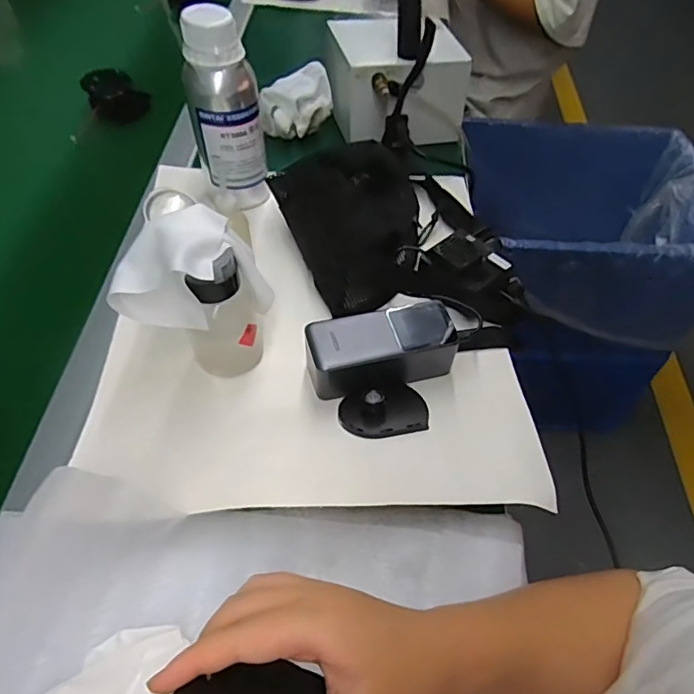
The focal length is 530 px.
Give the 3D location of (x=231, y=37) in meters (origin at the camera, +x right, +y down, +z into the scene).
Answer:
(-0.107, -0.290, 0.565)

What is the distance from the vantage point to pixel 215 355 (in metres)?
0.49

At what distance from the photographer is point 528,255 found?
89.1 cm

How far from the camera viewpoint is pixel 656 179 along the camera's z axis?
1190 millimetres

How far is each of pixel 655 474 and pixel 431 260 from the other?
0.95m

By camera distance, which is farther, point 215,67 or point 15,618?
point 215,67

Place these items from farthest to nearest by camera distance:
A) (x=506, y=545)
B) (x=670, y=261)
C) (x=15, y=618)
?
(x=670, y=261)
(x=506, y=545)
(x=15, y=618)

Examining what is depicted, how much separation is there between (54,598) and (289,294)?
34.0 cm

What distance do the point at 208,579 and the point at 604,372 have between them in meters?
0.96

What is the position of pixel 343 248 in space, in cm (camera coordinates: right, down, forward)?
(-0.1, -9.4, 54.6)

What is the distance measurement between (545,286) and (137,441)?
74.5 centimetres

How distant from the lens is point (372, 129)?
722mm

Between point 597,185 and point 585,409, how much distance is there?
0.49 metres

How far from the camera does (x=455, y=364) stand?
19.99 inches

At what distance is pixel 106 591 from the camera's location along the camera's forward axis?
338mm

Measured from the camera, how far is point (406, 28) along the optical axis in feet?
2.22

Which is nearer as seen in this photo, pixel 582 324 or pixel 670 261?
pixel 670 261

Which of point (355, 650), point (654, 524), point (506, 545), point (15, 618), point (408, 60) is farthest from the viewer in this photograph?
point (654, 524)

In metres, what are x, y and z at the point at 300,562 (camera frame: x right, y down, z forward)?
(-0.034, 0.159, 0.372)

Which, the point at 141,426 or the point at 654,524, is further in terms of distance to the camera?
the point at 654,524

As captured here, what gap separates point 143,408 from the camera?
1.537 feet

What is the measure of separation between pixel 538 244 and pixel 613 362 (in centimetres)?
35.4

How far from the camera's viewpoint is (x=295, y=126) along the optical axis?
74.5 centimetres
